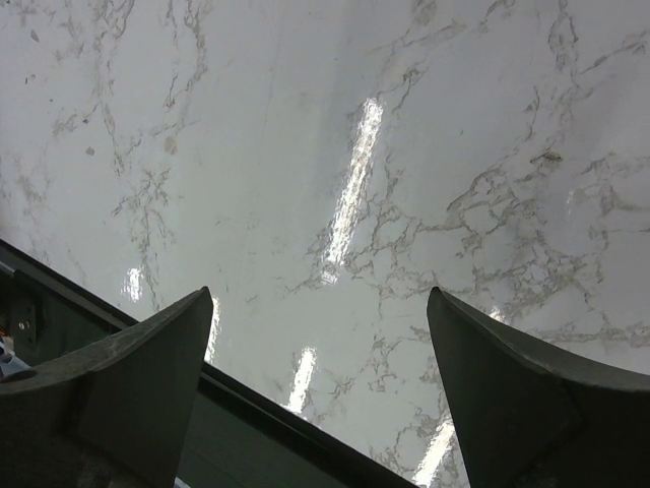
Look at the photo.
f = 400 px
> How far are the spot at pixel x=455, y=28 and the spot at pixel x=505, y=444 from each other?
A: 700 mm B: 450 mm C: 186 mm D: 289 mm
C
> Depth check: which is nearer the camera, the spot at pixel x=149, y=157 or the spot at pixel x=447, y=220?
A: the spot at pixel x=447, y=220 B: the spot at pixel x=149, y=157
A
> Which one is less deep in the scene, the spot at pixel x=234, y=319 or the spot at pixel x=623, y=273?
A: the spot at pixel x=623, y=273 B: the spot at pixel x=234, y=319
A
> distance camera the spot at pixel x=36, y=387
A: 100 mm B: 64 mm C: 157 mm D: 41 mm
B
> Between the spot at pixel x=505, y=444 and the spot at pixel x=455, y=28, what's closest to the camera?
A: the spot at pixel x=455, y=28 B: the spot at pixel x=505, y=444
B
> Between the spot at pixel x=149, y=157 and the spot at pixel x=623, y=273, what's the distance?
A: 542 mm B: 312 mm
B
> Tell me the distance between the spot at pixel x=234, y=319 and the spot at pixel x=36, y=387.
A: 112 mm B: 369 mm C: 167 mm D: 248 mm
D
